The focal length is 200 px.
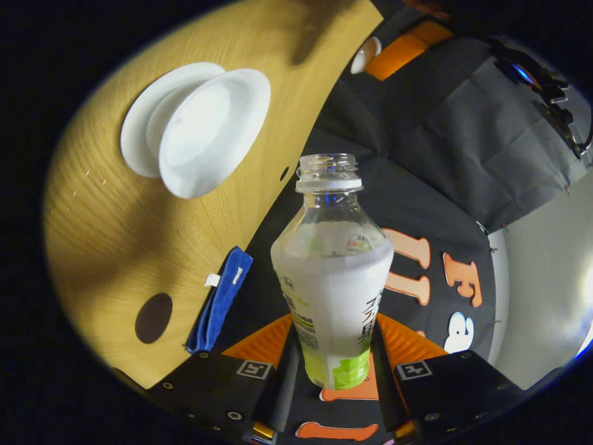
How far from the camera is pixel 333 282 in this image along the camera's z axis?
68mm

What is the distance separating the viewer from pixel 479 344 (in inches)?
19.09

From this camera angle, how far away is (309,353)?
10.1 centimetres

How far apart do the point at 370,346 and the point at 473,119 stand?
3.326 feet

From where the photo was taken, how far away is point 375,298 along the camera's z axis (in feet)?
0.257

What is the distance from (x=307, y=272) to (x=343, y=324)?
1.48 inches

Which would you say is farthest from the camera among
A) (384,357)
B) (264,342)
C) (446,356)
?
(264,342)

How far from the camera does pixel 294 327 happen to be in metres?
0.111

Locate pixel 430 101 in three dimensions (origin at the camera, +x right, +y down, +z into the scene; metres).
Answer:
(0.526, -0.599, 0.546)

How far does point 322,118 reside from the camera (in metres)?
0.744

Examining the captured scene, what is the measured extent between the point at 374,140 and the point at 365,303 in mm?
834

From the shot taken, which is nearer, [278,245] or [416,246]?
[278,245]

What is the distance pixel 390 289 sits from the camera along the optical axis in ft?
1.806

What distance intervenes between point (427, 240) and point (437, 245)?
66mm

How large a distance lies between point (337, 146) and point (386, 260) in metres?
0.781

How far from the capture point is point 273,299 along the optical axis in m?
0.510

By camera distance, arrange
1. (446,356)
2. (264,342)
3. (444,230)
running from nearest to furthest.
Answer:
(446,356) → (264,342) → (444,230)

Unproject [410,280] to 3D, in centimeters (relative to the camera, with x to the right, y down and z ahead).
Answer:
(38.7, 23.2, 57.9)

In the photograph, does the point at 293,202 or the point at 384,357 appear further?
the point at 293,202

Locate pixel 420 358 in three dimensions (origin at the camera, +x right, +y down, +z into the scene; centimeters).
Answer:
(5.3, 7.3, 5.7)

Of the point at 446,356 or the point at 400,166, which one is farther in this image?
the point at 400,166

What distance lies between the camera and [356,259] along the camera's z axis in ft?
0.226

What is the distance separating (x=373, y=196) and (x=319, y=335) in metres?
0.679
